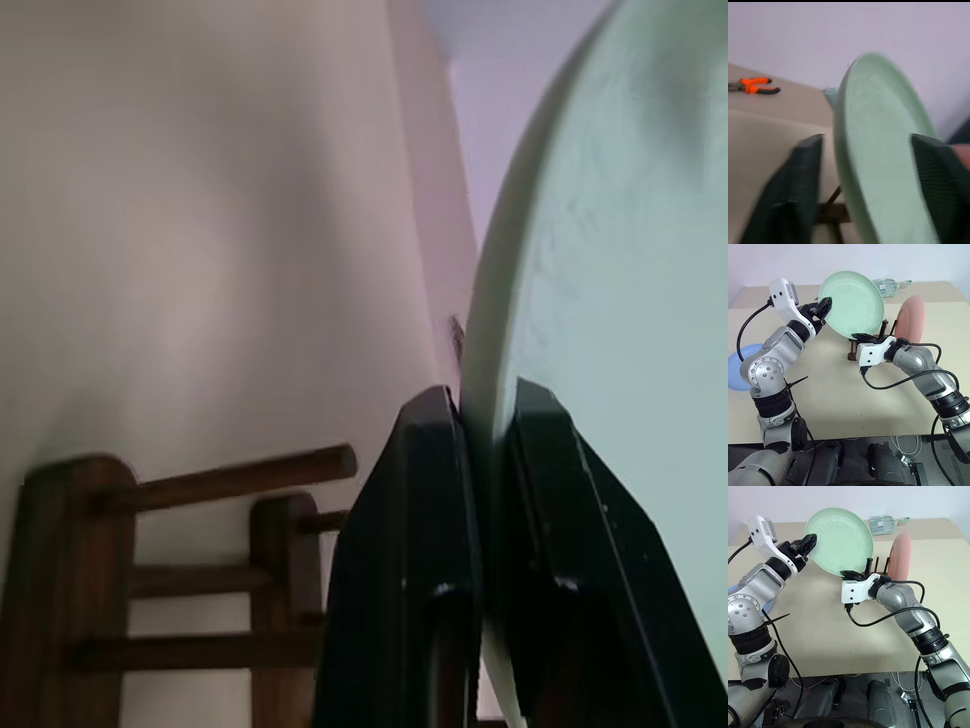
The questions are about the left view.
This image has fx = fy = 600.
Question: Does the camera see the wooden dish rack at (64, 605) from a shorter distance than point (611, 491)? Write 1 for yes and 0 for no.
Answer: 0

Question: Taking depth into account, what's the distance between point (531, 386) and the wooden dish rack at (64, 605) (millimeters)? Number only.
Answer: 140

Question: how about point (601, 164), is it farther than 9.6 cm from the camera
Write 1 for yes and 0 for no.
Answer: 1

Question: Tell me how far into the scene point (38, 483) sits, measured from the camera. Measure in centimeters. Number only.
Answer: 17.1

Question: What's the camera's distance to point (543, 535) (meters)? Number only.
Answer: 0.061

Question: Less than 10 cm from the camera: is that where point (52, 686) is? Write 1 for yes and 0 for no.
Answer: 0

